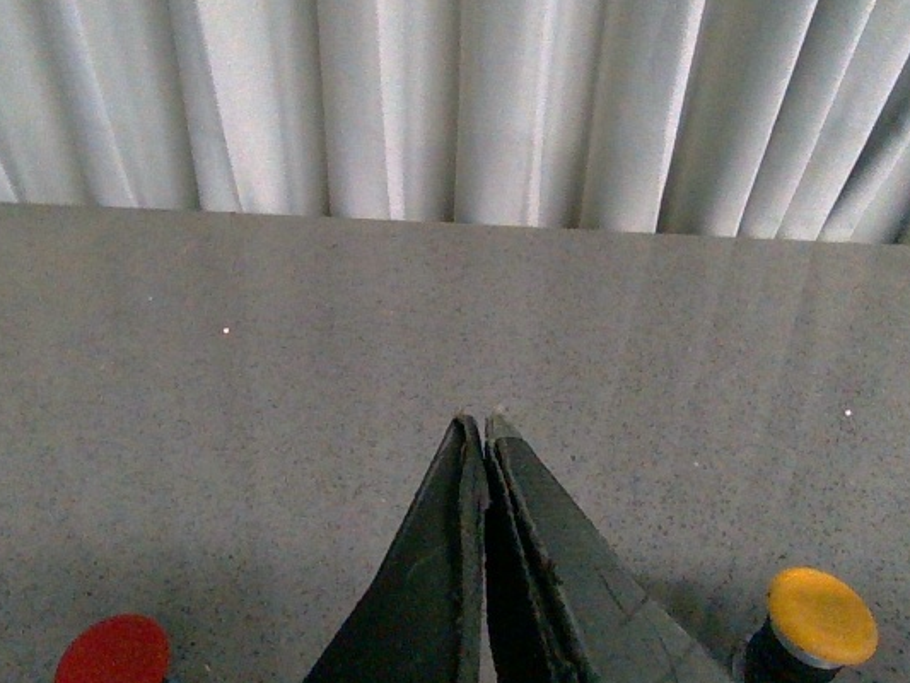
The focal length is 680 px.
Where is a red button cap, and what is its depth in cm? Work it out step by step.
Location: (115, 658)
Edge pixels: (64, 653), (169, 653)
Apparent size = 169 − 64 = 105 px
Real size ≈ 3.8 cm
Depth = focal length × real size ÷ apparent size = 680 × 3.8 ÷ 105 = 24.6 cm
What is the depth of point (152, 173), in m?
0.722
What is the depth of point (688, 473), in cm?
41.8
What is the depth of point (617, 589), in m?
0.069
